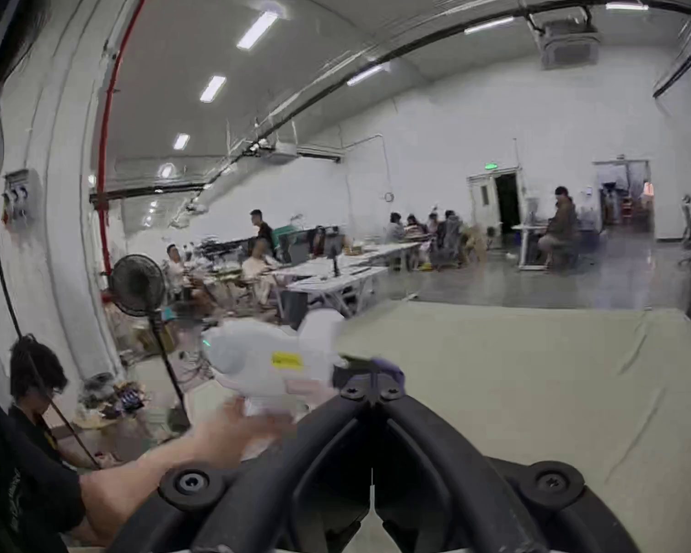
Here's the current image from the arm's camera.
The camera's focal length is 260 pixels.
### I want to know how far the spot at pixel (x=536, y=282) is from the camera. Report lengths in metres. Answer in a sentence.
The camera is 3.08 m from the spot at pixel (x=536, y=282).

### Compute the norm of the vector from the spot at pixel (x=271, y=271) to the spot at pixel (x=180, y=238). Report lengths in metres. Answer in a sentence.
I get 8.73 m.

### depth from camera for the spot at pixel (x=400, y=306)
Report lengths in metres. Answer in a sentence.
The depth is 1.71 m.

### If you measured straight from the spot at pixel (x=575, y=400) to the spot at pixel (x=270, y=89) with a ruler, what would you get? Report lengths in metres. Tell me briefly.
~8.10 m

